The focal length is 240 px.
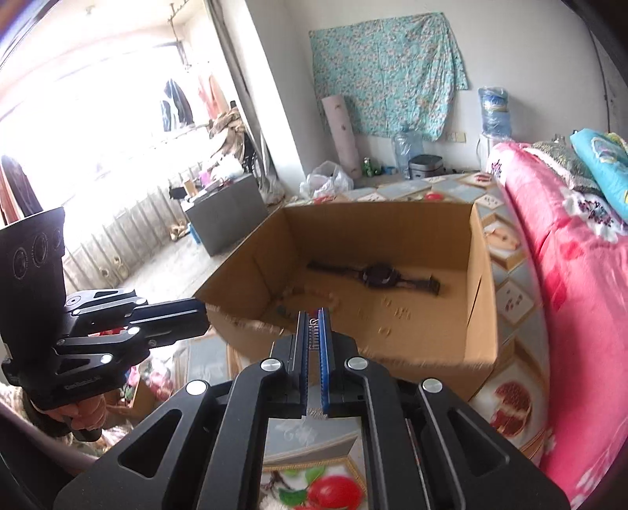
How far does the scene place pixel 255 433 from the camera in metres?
0.052

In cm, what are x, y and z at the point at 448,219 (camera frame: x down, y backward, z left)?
(-5.2, -27.5, -17.9)

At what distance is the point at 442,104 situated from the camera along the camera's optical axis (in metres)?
1.437

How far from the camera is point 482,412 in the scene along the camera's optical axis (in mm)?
155

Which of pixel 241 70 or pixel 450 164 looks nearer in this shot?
pixel 241 70

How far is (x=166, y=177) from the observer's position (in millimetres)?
2163

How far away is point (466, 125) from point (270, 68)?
64.08 inches

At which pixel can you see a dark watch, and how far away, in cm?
[379,277], 33.7 cm

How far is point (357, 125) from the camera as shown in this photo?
192.9 cm

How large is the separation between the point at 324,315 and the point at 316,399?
0.573ft

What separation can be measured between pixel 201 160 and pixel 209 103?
719 mm

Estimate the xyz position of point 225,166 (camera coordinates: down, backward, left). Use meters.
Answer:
(-0.744, -1.755, 0.690)

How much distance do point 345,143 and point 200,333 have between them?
2098mm

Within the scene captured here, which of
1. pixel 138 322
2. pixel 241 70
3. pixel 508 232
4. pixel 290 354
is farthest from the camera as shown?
pixel 241 70

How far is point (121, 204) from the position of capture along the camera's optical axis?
1.816 m

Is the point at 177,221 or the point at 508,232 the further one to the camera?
the point at 177,221

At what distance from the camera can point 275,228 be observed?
38.2 cm

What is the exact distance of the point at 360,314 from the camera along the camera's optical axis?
313 mm
